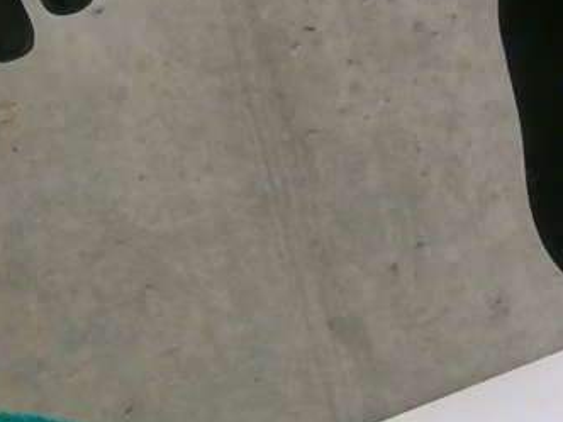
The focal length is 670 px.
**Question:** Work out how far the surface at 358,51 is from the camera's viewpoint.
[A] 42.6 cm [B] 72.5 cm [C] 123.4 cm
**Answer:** B

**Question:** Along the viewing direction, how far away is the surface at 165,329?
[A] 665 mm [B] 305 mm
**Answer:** A

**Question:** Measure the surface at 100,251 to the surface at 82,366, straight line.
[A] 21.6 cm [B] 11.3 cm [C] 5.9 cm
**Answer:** B

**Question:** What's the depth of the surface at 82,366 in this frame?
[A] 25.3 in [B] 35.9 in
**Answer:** A

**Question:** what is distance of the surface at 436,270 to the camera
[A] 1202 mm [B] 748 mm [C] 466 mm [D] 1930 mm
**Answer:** B

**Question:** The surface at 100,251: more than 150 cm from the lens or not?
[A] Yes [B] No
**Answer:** B

